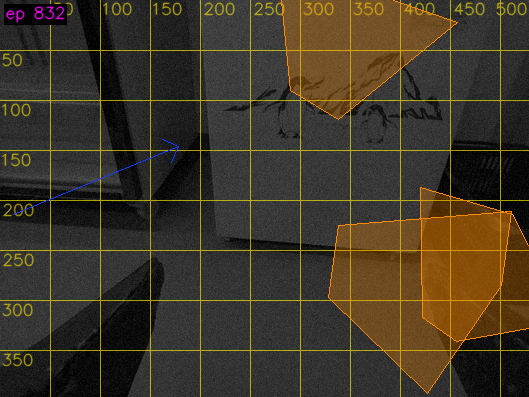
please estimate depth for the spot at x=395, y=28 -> Approx. 22.3 in
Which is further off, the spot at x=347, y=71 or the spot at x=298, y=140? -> The spot at x=298, y=140
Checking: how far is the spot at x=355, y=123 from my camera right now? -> Approx. 25.7 in
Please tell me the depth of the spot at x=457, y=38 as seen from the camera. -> Approx. 22.1 in
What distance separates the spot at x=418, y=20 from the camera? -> Approx. 21.9 in
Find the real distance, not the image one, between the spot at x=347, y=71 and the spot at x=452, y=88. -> Approx. 7.7 in
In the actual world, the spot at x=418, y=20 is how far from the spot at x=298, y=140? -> Approx. 11.6 in
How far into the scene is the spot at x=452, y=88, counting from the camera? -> Approx. 23.5 in
